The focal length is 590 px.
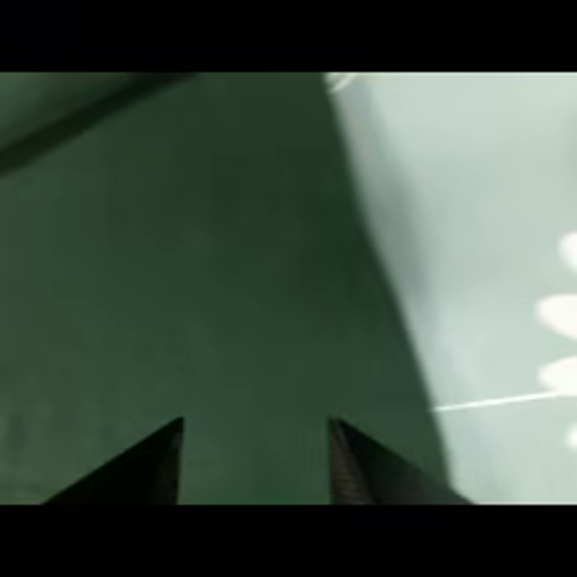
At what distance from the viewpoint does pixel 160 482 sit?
6.30 inches

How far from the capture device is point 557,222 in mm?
173

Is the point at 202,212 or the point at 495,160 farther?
the point at 202,212

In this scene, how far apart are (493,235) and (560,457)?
0.078m

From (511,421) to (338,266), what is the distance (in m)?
0.080

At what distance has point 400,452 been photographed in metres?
0.231

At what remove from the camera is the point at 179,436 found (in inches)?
7.10

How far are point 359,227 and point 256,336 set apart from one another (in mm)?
68

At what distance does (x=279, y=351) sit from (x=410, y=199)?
0.084 metres

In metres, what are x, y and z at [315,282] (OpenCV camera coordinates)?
(0.025, -0.015, 0.226)

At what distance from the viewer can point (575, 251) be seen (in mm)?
173

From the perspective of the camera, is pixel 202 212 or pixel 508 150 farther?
pixel 202 212

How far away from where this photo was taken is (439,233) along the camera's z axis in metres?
0.195

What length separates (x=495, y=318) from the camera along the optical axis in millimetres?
193

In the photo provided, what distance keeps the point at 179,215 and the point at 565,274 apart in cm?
14.9

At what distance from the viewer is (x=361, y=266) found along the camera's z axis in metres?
0.214

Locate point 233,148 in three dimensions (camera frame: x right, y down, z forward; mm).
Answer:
(-7, -66, 227)

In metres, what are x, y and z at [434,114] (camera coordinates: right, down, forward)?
(0.057, -0.064, 0.183)

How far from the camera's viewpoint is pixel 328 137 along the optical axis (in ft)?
0.668

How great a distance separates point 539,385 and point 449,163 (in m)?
0.077
